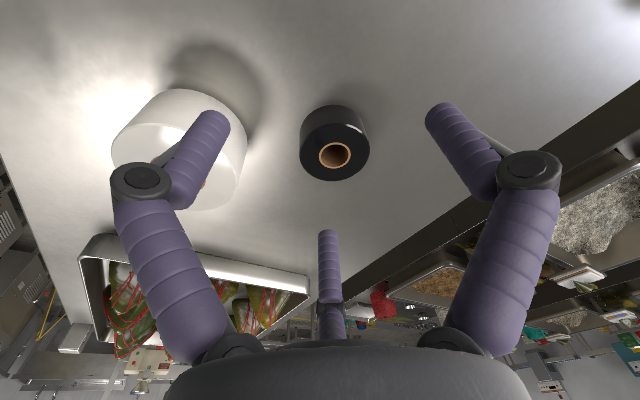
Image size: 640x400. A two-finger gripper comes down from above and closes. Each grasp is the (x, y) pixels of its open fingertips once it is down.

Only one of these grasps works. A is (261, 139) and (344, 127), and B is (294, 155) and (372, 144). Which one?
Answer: B

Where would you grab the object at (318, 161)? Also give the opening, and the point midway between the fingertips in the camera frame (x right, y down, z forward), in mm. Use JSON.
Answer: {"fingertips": [[286, 146], [378, 130]], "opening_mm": 78, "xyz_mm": [10, -52, 203]}

